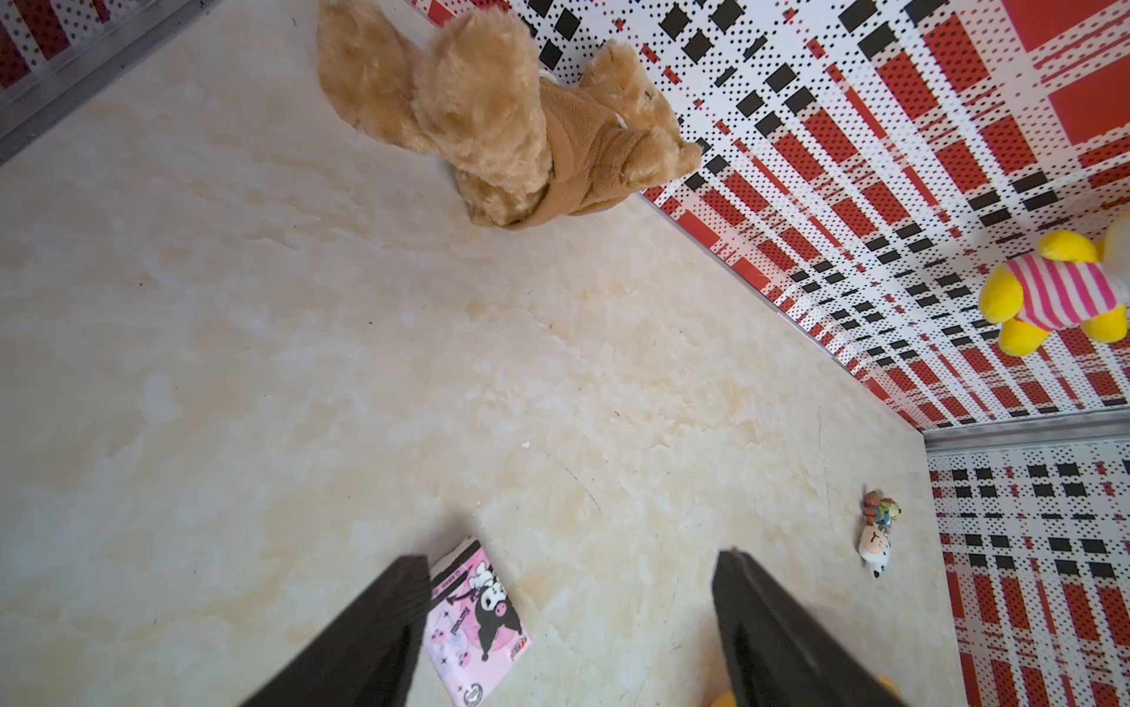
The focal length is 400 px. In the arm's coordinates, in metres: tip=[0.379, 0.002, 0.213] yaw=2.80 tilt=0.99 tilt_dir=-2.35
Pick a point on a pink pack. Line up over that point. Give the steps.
Pink pack: pixel (477, 641)
Spot straight below the gripper: (397, 542)
Offset right in the image ≈ 0.048 m
Offset up in the image ≈ -0.051 m
Image right, in the arm's axes = (cos(yaw), sin(yaw)) = (cos(2.80), sin(2.80)) = (-0.942, 0.335)
Image up, in the arm's axes = (-sin(yaw), cos(yaw)) = (-0.335, -0.942)
Move = offset right × image right + offset up × image up = 0.048 × (-0.942, 0.335) + (-0.051) × (-0.335, -0.942) = (-0.028, 0.064) m
New position = tip + move = (0.379, 0.002) + (-0.028, 0.064) = (0.351, 0.066) m
Length of the move = √((-0.028)² + 0.064²) = 0.070 m
Lined up before moving (within 0.02 m)? 0.070 ≥ 0.02, so no
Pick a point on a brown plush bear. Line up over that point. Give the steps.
Brown plush bear: pixel (551, 151)
Spot straight below the gripper: (397, 542)
Offset right in the image ≈ 0.045 m
Offset up in the image ≈ 0.238 m
Image right, in the arm's axes = (cos(yaw), sin(yaw)) = (cos(2.80), sin(2.80)) = (-0.942, 0.335)
Image up, in the arm's axes = (-sin(yaw), cos(yaw)) = (-0.335, -0.942)
Move = offset right × image right + offset up × image up = 0.045 × (-0.942, 0.335) + 0.238 × (-0.335, -0.942) = (-0.122, -0.209) m
New position = tip + move = (0.379, 0.002) + (-0.122, -0.209) = (0.257, -0.207) m
Length of the move = √((-0.122)² + (-0.209)²) = 0.242 m
Lined up before moving (within 0.02 m)? 0.242 ≥ 0.02, so no
